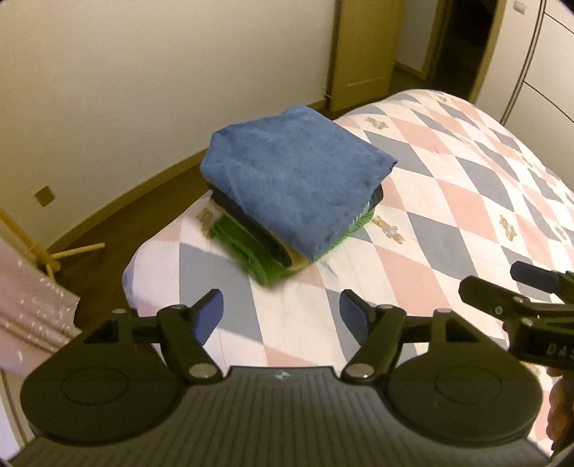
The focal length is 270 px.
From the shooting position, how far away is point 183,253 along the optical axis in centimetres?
45.3

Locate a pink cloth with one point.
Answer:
(32, 305)

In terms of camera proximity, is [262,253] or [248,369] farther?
[262,253]

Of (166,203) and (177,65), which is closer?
(177,65)

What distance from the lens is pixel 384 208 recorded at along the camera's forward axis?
533 millimetres

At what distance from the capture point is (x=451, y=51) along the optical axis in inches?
87.83

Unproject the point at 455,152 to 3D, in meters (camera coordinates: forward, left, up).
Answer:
(0.621, -0.492, 0.230)

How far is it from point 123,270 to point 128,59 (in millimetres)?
950

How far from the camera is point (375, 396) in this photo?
0.168 feet

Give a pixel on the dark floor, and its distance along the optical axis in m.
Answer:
(118, 223), 1.246 m

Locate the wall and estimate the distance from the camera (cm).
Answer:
(144,90), 98.3 cm

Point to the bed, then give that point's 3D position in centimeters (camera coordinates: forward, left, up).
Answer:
(466, 187), at (55.8, -47.2, 11.7)

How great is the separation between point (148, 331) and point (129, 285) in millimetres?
441

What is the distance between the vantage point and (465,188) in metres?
0.557

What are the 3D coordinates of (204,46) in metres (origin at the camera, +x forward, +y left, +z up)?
(1.020, 0.368, 0.896)

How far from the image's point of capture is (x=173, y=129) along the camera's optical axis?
4.109 feet

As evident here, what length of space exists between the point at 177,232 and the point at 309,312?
0.290m

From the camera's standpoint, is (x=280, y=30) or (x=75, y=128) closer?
(x=75, y=128)

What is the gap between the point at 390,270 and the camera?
0.446 metres

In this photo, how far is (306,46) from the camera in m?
1.402

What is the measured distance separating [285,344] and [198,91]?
1.288 meters
